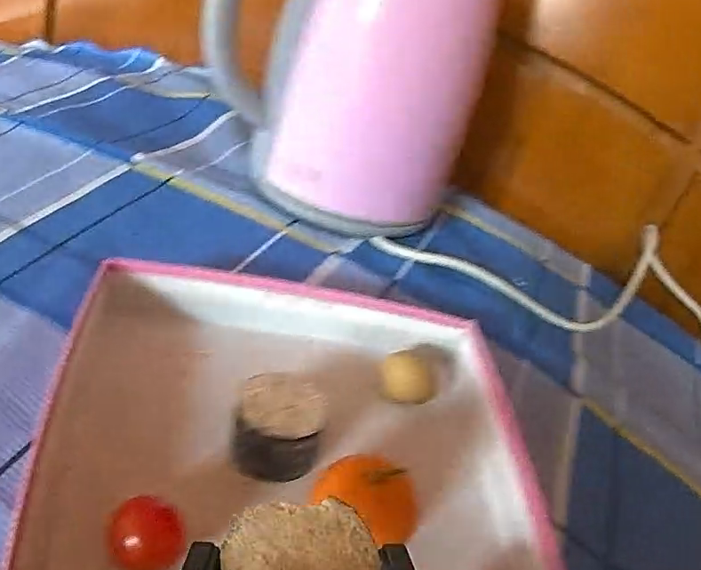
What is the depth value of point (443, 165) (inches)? Approximately 14.7 in
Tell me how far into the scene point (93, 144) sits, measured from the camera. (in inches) Approximately 15.1 in
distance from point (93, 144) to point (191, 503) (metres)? Approximately 0.316 m
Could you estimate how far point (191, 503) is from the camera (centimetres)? Approximately 17.6 cm
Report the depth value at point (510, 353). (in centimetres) Approximately 31.9 cm
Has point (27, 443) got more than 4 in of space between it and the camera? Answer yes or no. Yes
